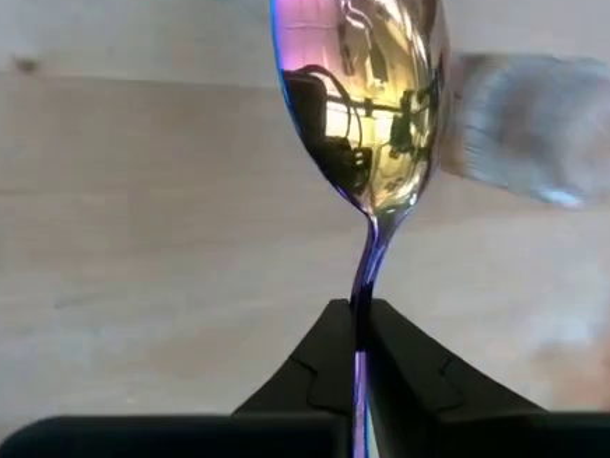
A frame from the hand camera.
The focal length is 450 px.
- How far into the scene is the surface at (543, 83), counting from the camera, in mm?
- 118 mm
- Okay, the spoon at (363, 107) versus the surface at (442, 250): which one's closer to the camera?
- The spoon at (363, 107)
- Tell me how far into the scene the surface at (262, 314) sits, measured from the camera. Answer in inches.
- 6 in
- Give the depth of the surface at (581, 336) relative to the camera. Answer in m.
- 0.27 m
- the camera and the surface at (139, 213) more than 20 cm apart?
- No
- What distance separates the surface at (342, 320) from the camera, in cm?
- 9 cm
